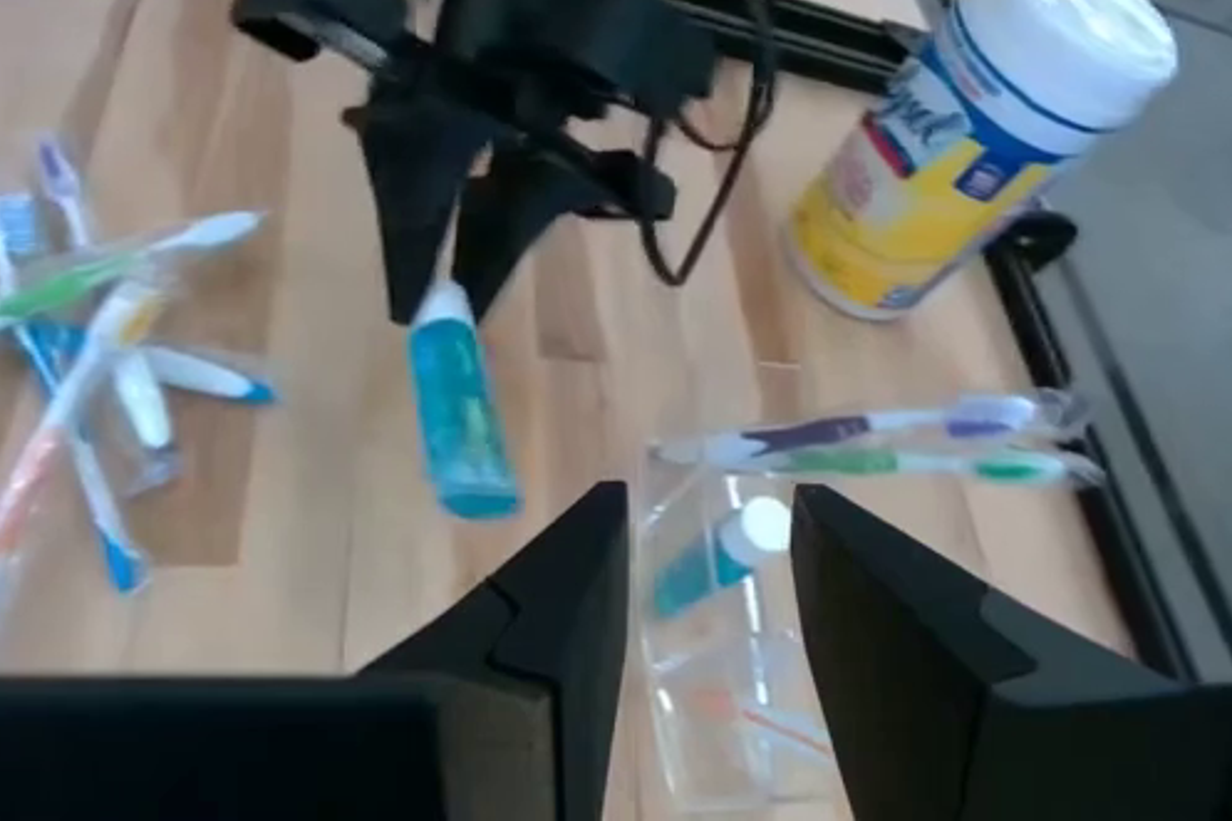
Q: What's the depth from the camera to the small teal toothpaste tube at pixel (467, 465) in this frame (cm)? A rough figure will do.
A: 25
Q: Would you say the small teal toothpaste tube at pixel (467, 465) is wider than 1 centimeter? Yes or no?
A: Yes
